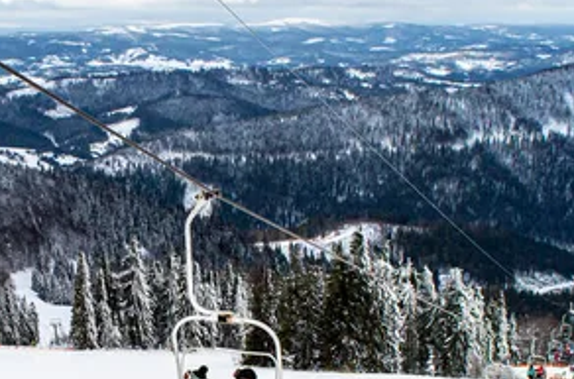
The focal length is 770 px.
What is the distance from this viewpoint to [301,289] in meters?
58.4

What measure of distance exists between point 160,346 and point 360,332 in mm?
34782

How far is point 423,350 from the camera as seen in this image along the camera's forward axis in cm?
6620

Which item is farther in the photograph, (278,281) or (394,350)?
(278,281)

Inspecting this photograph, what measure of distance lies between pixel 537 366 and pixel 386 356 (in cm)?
1681

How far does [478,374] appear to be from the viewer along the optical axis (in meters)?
67.8

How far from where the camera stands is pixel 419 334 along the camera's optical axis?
65339 millimetres

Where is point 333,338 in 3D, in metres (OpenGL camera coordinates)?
(3.10, -10.06, -51.00)

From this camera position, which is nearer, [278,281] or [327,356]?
[327,356]

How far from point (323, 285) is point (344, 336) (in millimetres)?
7789

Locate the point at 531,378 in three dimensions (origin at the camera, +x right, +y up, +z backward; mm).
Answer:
(13585, -10506, -41447)

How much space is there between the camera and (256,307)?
67.6 metres

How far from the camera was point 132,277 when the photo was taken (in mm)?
80508

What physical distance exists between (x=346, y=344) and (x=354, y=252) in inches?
249

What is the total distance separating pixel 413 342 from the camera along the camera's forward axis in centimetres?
6812

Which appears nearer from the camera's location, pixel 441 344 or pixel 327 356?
pixel 327 356

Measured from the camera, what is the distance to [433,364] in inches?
2496

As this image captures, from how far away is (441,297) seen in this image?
64.6 m

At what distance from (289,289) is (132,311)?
2708 cm

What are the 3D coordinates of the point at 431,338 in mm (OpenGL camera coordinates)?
(12043, -12496, -62861)

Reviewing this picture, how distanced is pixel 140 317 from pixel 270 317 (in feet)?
66.1
